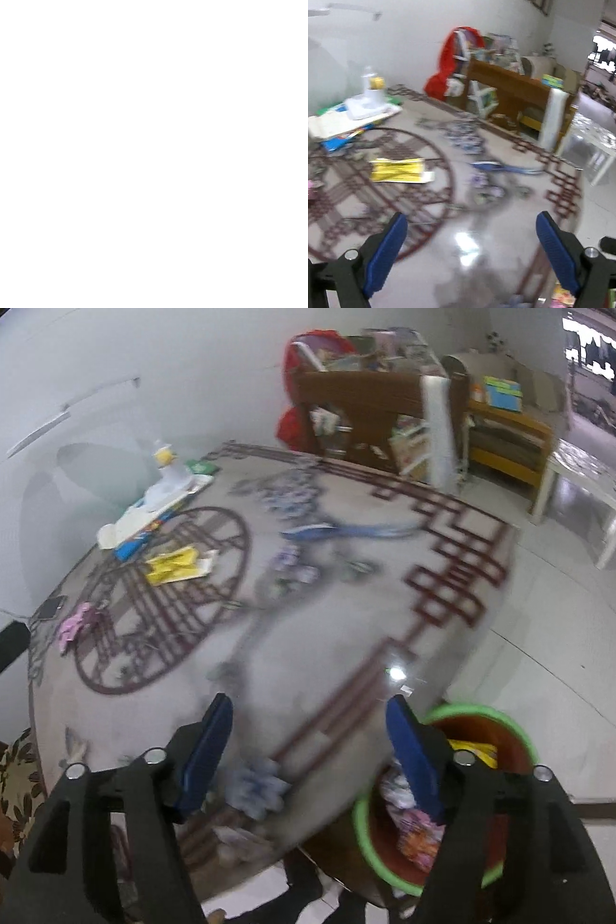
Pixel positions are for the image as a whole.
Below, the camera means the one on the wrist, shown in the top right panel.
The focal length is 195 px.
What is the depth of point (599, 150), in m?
2.342
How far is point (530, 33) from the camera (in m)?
2.016
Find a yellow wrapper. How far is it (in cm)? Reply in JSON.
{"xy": [398, 170], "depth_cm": 39.9}
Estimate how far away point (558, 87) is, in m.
1.663
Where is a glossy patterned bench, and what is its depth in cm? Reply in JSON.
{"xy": [474, 248], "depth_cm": 32.8}
